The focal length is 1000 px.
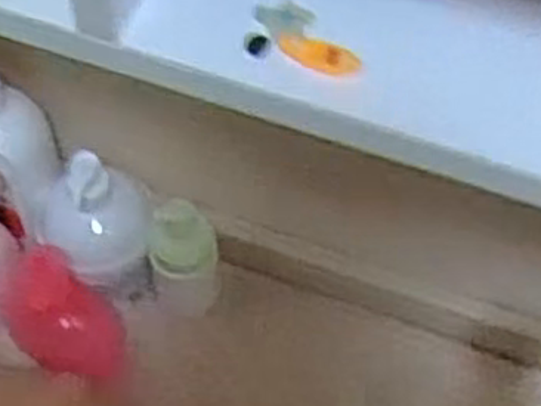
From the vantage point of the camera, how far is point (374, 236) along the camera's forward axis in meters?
0.759

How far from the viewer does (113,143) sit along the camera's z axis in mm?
766

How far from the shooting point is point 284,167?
763 mm

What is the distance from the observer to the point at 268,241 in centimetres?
77.0

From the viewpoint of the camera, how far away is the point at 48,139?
0.718m

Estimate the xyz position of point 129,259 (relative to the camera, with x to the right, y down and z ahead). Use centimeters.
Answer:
(-10.4, 4.1, 73.5)

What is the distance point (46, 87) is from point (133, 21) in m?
0.344

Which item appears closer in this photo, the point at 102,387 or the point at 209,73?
the point at 209,73

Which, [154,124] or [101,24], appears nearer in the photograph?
[101,24]

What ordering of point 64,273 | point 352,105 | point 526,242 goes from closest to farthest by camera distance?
point 352,105, point 64,273, point 526,242

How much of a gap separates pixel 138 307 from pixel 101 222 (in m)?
0.087

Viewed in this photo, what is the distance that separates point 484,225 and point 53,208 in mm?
314

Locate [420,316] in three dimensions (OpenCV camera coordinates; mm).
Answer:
(112, 85, 754)

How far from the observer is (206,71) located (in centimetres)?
42.2

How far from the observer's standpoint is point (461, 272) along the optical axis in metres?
0.749

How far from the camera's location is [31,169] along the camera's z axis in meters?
0.707

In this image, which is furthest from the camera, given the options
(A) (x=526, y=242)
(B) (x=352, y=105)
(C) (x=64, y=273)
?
(A) (x=526, y=242)

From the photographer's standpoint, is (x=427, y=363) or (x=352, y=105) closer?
(x=352, y=105)

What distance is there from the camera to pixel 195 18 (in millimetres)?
429

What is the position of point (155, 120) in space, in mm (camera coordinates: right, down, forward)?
(-87, -63, 757)

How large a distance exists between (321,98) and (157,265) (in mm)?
338

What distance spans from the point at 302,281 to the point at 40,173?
213mm

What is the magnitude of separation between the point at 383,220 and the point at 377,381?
0.122 metres
